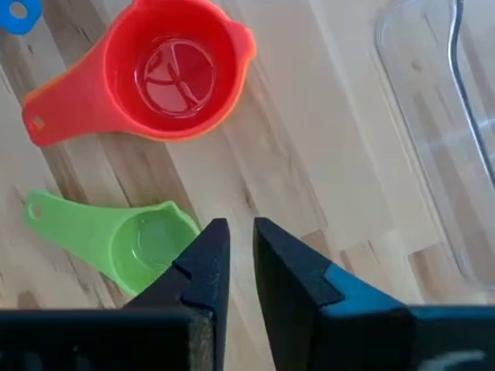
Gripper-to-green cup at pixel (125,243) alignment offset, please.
Left by 70 millimetres, then down by 82 millimetres.
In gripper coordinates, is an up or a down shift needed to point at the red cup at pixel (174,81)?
Up.
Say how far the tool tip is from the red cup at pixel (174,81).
Roughly 169 millimetres.
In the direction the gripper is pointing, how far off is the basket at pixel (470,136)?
Roughly 159 millimetres.
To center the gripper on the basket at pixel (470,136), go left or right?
Right.
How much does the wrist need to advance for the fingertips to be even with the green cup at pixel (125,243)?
Roughly 126 millimetres.
